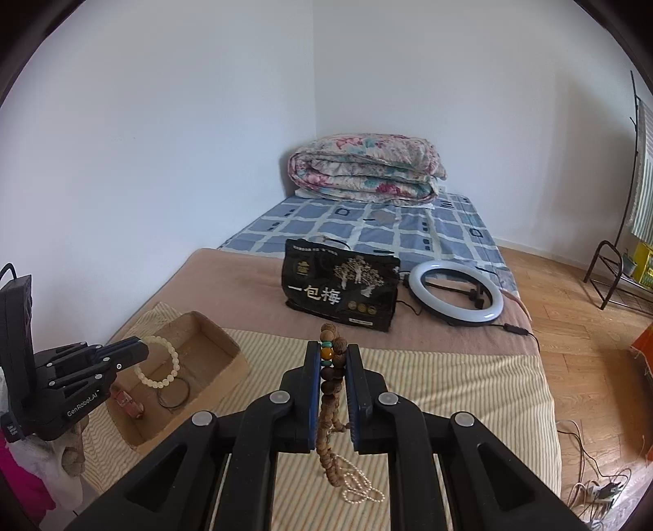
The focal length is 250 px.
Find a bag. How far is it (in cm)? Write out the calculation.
Location: (343, 286)
Opposite edges: (282, 273), (396, 295)
Apparent span = √((396 − 282)² + (295 − 273)²) = 116 px
True span ≈ 23.5 cm
Distance = focal length × true span / apparent span = 250 × 23.5 / 116 = 50.6 cm
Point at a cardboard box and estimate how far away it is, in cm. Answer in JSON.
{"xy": [214, 364], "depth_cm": 41.2}
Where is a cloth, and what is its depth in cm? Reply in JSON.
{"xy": [368, 168], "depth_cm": 106.9}
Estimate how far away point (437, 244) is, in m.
0.816
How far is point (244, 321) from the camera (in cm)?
51.3
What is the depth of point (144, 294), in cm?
56.5
